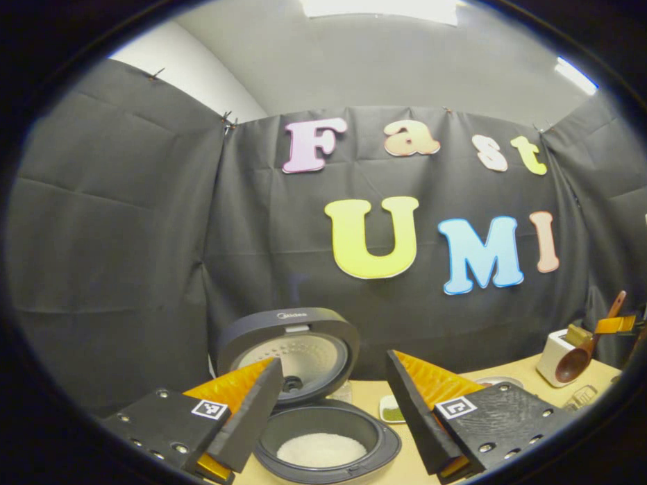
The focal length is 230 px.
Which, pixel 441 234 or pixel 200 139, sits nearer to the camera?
pixel 441 234

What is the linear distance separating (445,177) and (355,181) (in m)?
0.383

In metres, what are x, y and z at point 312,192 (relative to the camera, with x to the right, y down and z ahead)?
(-0.047, -0.228, 0.870)

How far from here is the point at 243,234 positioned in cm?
87.3

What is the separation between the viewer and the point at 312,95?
239.1 cm

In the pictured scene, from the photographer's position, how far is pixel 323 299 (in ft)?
2.472

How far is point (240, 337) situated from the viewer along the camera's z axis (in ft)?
0.773

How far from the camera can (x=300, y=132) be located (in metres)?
0.984

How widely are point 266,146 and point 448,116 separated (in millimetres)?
989

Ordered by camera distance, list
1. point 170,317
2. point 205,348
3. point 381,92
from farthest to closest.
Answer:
point 381,92, point 205,348, point 170,317

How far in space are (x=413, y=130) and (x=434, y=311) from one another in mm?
916

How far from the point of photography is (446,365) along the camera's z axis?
1.996 feet

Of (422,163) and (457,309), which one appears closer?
(457,309)

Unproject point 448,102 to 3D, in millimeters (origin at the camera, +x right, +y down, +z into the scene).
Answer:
(1565, -2058, 1936)

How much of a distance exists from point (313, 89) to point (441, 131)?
2307 millimetres

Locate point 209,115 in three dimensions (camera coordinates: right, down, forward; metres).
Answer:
(-0.683, -0.855, 0.980)

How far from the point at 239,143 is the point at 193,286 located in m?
0.864

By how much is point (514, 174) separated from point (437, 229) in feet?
1.906

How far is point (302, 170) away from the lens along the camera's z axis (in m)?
0.913

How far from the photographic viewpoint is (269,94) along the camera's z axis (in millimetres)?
2382

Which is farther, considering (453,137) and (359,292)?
(453,137)

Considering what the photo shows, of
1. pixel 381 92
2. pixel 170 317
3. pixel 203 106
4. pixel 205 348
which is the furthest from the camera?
pixel 381 92

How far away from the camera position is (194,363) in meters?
0.663
